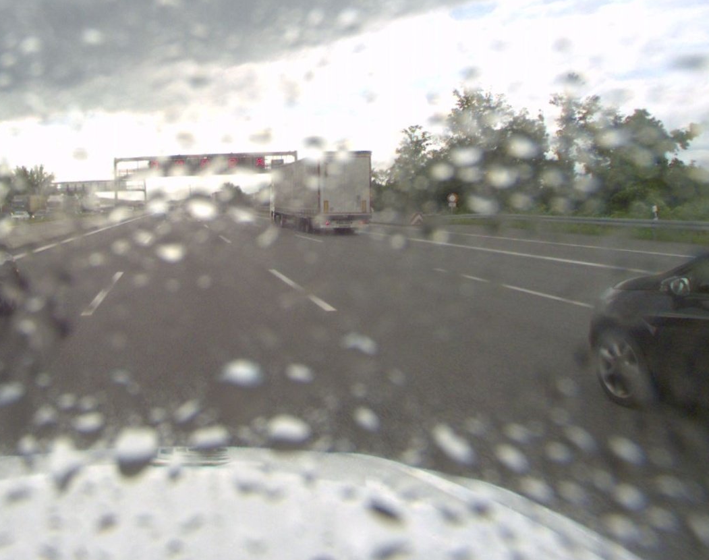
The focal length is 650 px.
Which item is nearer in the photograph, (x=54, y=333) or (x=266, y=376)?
(x=266, y=376)

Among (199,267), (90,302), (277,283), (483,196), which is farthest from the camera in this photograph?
(483,196)

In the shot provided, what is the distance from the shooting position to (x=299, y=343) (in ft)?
24.5

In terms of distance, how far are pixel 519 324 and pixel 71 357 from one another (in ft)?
17.7

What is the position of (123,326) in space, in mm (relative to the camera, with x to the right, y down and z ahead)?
(-2913, 624, 7976)

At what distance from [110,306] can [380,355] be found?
178 inches

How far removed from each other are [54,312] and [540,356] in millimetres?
6133

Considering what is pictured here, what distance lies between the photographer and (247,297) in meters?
10.8

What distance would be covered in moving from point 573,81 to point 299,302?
2155 inches

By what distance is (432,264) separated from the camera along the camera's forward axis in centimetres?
1743

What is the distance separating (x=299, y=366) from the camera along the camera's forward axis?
251 inches

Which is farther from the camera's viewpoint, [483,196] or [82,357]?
[483,196]

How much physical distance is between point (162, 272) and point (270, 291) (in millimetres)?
3934

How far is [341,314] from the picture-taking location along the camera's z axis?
9.48m

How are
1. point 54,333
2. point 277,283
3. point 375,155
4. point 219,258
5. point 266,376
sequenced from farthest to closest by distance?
point 375,155
point 219,258
point 277,283
point 54,333
point 266,376

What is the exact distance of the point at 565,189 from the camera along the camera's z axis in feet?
198

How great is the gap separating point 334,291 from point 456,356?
4.96 m

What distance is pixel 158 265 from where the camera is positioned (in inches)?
637

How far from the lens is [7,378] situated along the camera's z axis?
5400mm

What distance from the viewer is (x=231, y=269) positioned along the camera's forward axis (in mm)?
15369

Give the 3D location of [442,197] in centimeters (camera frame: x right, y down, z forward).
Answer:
(831, -862, 7319)

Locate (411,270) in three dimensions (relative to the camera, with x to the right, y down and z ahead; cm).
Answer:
(110, -25, 1588)
